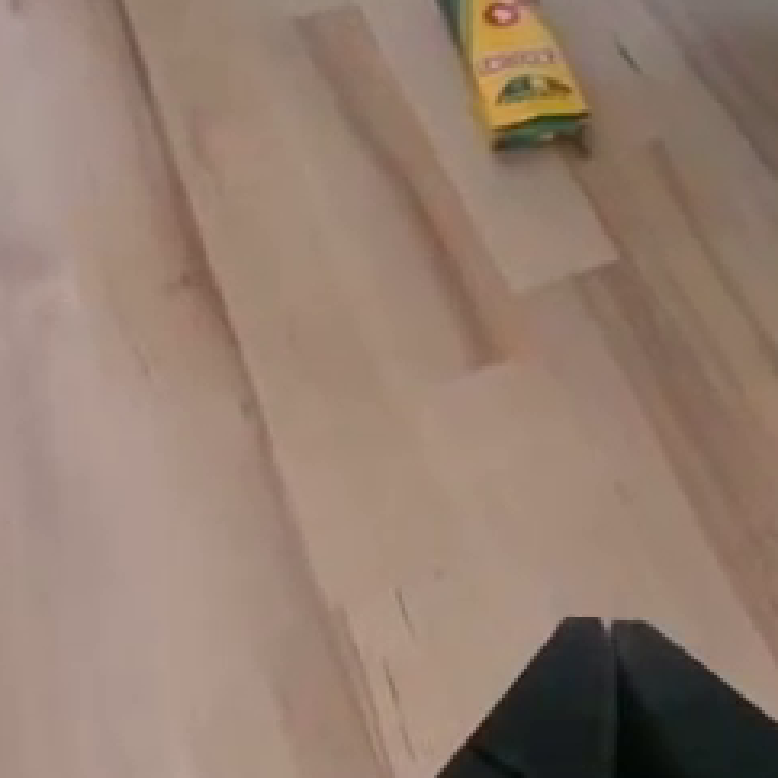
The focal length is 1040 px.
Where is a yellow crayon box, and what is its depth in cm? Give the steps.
Pixel: (525, 88)
Edge pixels: (471, 73), (555, 43)
Apparent size = √((555 − 471)² + (73 − 43)²) = 89 px
Physical size ≈ 3.6 cm
Depth = focal length × physical size / apparent size = 1040 × 3.6 / 89 = 42.1 cm
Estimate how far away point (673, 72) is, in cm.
42.0
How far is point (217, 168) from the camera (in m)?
0.391
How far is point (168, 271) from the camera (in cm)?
36.4
